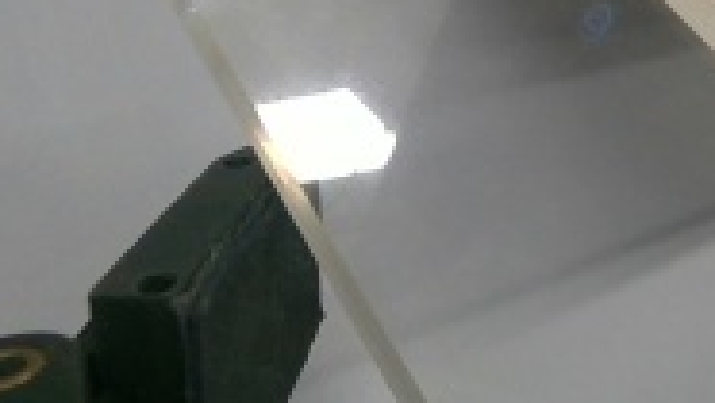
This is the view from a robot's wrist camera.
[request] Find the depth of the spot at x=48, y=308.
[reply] around 12.6 cm
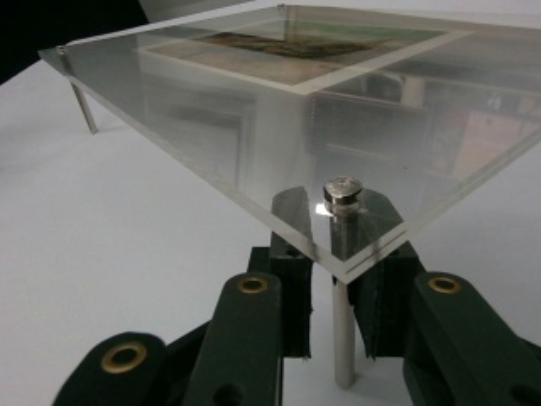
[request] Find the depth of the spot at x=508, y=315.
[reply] around 10.9 cm
